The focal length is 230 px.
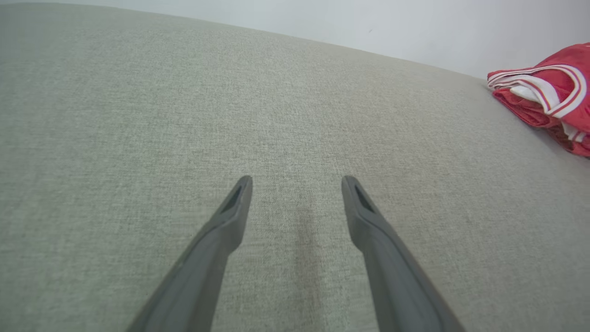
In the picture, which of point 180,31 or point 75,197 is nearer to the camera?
point 75,197

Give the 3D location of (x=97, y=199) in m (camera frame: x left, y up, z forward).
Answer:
(0.099, -0.020, 0.110)

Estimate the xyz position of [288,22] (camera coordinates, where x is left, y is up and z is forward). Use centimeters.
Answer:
(1.0, 30.4, 49.1)

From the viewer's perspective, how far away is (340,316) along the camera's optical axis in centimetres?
10.6

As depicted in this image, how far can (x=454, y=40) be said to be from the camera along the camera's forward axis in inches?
23.12

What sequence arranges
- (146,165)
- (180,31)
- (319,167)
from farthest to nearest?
(180,31) → (319,167) → (146,165)

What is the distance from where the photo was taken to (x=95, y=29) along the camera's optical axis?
21.8 centimetres

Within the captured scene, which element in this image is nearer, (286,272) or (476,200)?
(286,272)

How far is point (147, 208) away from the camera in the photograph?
113mm

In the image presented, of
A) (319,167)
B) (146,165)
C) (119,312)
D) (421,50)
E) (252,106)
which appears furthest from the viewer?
(421,50)

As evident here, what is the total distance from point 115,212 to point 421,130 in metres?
0.24

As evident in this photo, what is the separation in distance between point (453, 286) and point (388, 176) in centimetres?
7.6

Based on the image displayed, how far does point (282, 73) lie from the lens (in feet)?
0.73

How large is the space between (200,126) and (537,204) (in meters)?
0.29

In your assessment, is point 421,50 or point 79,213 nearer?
point 79,213

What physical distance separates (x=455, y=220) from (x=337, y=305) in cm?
10.8

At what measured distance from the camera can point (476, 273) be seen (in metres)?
0.14

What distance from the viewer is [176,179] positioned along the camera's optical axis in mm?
126

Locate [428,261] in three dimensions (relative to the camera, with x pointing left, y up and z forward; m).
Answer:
(-0.082, -0.062, 0.132)

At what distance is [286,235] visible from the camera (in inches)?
4.76

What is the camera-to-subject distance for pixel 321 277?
114mm

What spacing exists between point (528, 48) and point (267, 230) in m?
0.99

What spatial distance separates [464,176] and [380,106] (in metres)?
0.10
